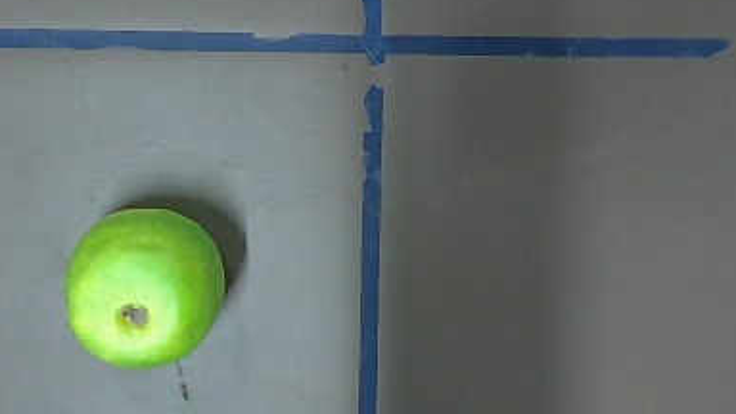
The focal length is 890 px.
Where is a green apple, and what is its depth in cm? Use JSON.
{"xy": [142, 280], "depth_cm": 42.0}
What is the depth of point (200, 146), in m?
0.477
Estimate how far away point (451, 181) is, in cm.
47.7
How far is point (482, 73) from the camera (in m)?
0.468
